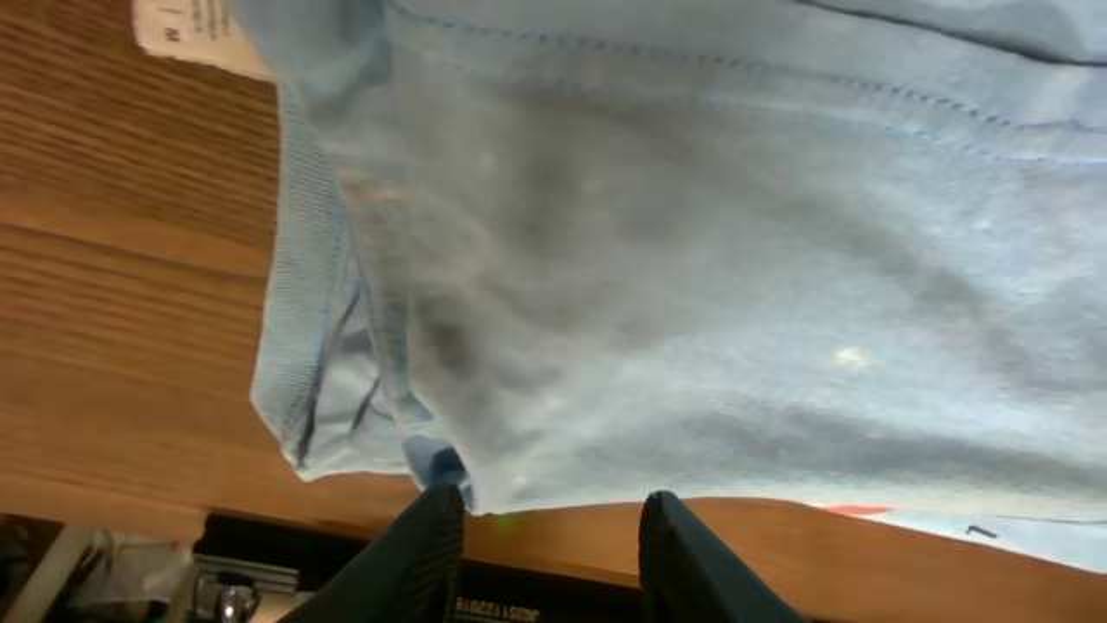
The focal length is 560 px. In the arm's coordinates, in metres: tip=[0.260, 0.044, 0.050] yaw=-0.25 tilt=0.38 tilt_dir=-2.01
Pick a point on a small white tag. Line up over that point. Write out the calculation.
Small white tag: at (185, 28)
Going straight down, the gripper lands at: (570, 292)
Gap right in the image ≈ -0.072 m
Gap up in the image ≈ 0.054 m
Image right, in the arm's axes = (cos(yaw), sin(yaw)) = (cos(-0.25), sin(-0.25)) = (0.969, -0.247)
Image up, in the arm's axes = (-sin(yaw), cos(yaw)) = (0.247, 0.969)
Move = gap right × image right + gap up × image up = -0.072 × (0.969, -0.247) + 0.054 × (0.247, 0.969) = (-0.056, 0.070) m
Target = tip + move = (0.260, 0.044) + (-0.056, 0.070) = (0.204, 0.114) m
Length of the move = √((-0.056)² + 0.070²) = 0.090 m
Lined up already (within 0.02 m)? 0.090 ≥ 0.02, so no
